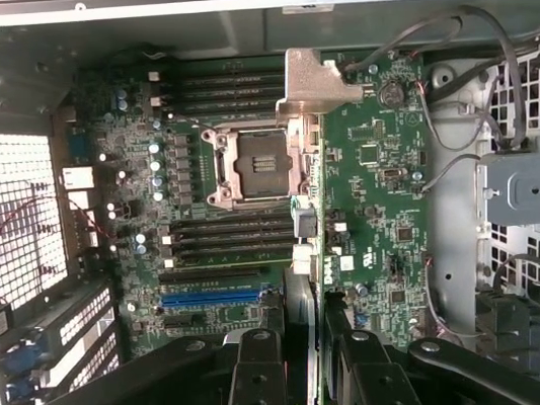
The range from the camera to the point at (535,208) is 27.4 centimeters.
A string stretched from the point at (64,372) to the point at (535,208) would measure 34.4 centimeters.
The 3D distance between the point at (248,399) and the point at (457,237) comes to 34.9 centimeters.
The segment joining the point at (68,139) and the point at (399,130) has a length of 28.1 centimeters.
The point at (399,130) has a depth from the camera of 34.4 centimeters.
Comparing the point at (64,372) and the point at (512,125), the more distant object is the point at (512,125).
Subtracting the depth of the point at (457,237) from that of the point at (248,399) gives -29.7 centimeters.
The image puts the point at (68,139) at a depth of 33.1 centimeters.
